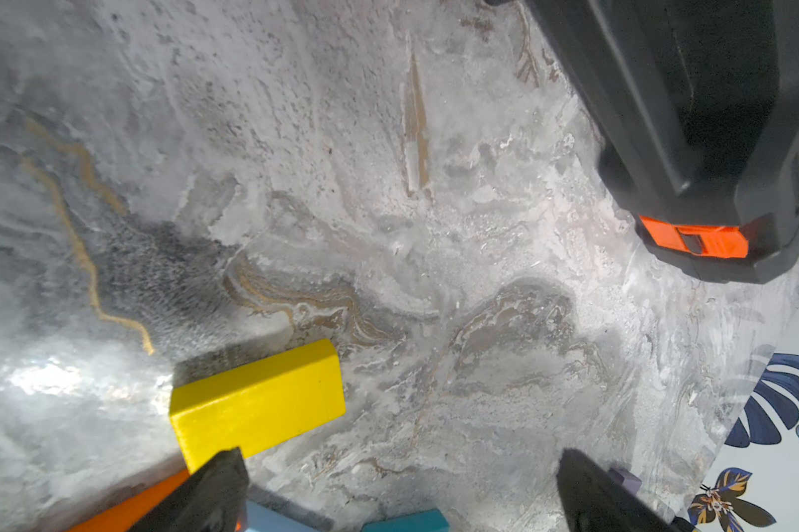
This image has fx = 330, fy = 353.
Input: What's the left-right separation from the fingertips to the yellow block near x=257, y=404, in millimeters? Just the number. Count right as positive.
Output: -54
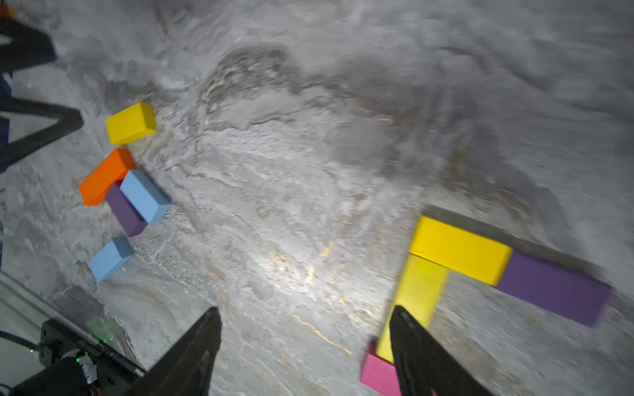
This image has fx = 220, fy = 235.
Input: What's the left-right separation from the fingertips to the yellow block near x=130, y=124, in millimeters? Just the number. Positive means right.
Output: -209
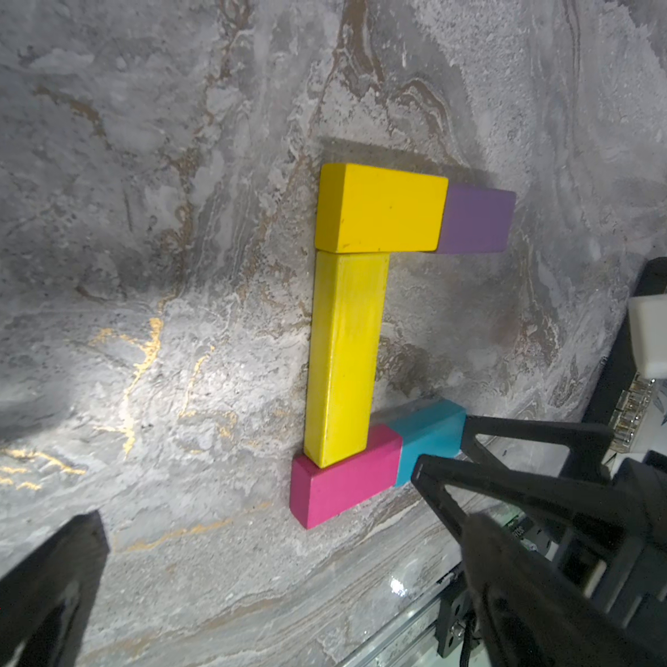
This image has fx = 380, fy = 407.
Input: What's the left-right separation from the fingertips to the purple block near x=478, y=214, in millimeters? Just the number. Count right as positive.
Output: 94
